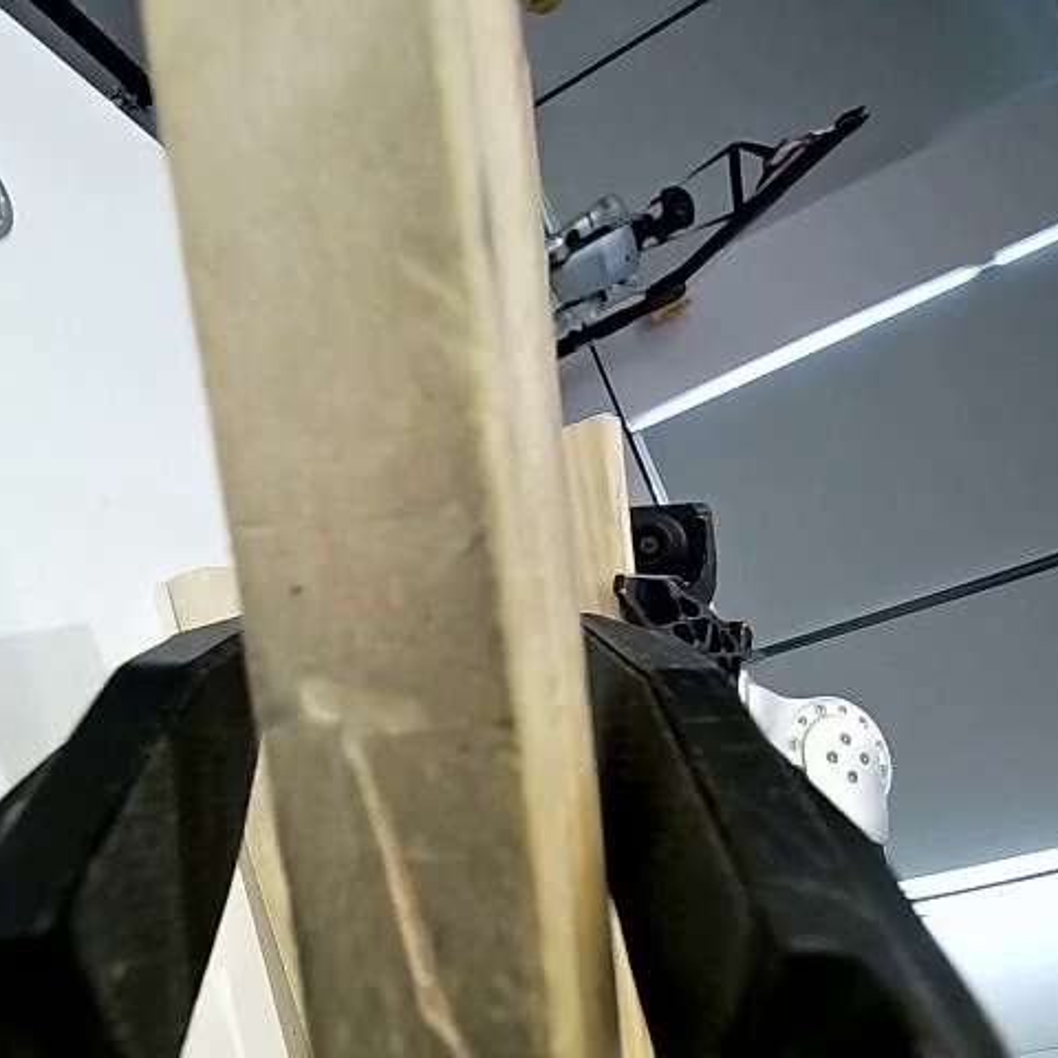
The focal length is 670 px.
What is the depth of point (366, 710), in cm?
5.7
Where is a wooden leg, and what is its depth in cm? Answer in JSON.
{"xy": [411, 424], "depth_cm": 5.3}
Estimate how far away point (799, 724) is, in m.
0.318
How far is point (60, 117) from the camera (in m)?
0.346
